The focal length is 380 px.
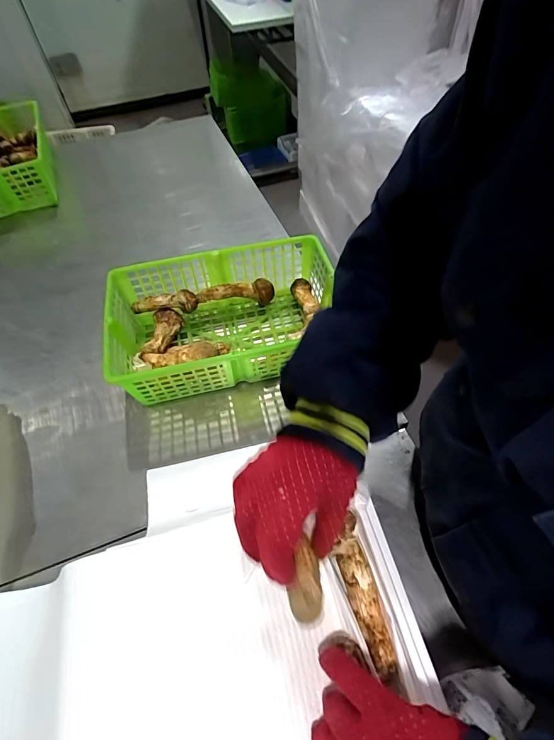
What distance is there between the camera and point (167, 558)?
1.182 ft

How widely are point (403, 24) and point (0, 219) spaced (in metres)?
1.136

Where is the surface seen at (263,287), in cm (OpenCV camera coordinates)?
(-2.3, -14.0, 64.3)

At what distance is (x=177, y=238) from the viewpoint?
795mm

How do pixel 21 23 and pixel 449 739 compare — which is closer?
pixel 449 739

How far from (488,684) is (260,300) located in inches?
22.55

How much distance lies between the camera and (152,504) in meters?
0.509

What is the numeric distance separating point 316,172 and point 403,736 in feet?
5.060

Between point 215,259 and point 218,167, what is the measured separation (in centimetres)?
42.3

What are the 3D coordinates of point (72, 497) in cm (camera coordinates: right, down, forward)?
(-27.2, 17.0, 50.8)

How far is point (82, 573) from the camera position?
35.7 cm

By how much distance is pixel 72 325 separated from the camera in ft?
2.224

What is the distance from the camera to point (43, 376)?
61.9cm

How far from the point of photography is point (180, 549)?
36.4cm

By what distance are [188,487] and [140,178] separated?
835 millimetres

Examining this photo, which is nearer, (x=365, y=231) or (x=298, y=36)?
(x=365, y=231)

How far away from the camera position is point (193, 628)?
1.126 feet

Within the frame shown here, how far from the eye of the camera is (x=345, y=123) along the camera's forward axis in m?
1.121

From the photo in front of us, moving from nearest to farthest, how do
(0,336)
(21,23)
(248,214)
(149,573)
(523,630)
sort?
(523,630) → (149,573) → (0,336) → (248,214) → (21,23)

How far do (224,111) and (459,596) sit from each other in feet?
6.709

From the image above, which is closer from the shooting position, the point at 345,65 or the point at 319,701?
the point at 319,701

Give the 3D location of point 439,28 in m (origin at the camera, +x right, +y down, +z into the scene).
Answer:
(0.439, -0.922, 1.029)

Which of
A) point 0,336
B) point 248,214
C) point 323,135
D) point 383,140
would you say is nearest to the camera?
point 0,336
